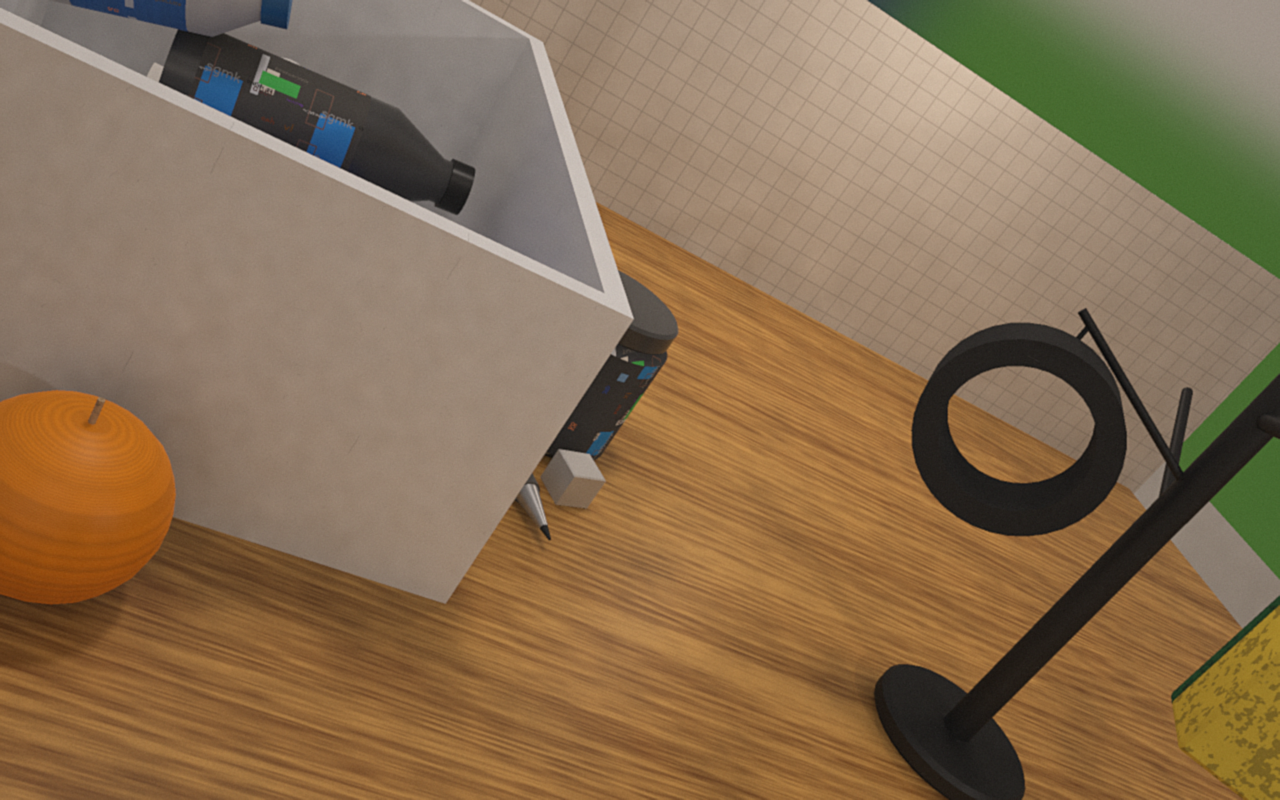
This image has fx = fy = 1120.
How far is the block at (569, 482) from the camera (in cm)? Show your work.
Real span ≈ 3.6 cm
Edges: (555, 504), (589, 454)
Span in the image = √((589 − 555)² + (504 − 454)²) = 60 px
Depth = focal length × real span / span in the image = 1120 × 3.6 / 60 = 67.2 cm
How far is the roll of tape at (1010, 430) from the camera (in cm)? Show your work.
Real span ≈ 10.3 cm
Edges: (912, 447), (1123, 412)
Span in the image = √((1123 − 912)² + (447 − 412)²) = 214 px
Depth = focal length × real span / span in the image = 1120 × 10.3 / 214 = 53.9 cm
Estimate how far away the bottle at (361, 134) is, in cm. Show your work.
Real span ≈ 17.0 cm
Edges: (171, 45), (471, 186)
Span in the image = √((471 − 171)² + (186 − 45)²) = 331 px
Depth = focal length × real span / span in the image = 1120 × 17.0 / 331 = 57.5 cm
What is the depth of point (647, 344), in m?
0.655
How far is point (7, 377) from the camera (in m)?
0.428
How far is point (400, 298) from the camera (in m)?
0.437
